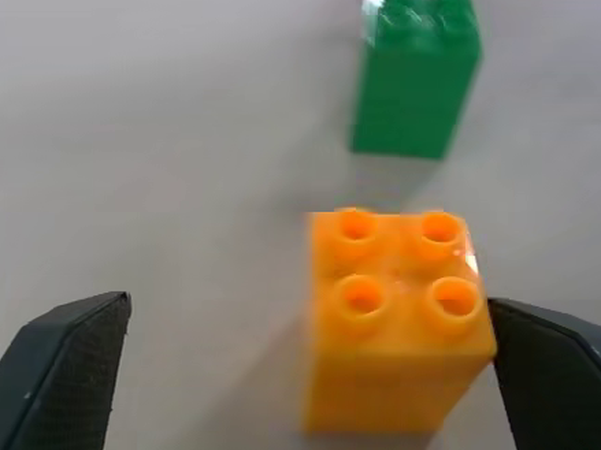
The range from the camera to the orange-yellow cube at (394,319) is 9.8 cm.
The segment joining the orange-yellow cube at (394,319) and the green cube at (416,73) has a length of 9.5 cm.
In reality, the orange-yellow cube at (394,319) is 3.1 cm wide.
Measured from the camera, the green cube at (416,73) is 16.0 cm away.
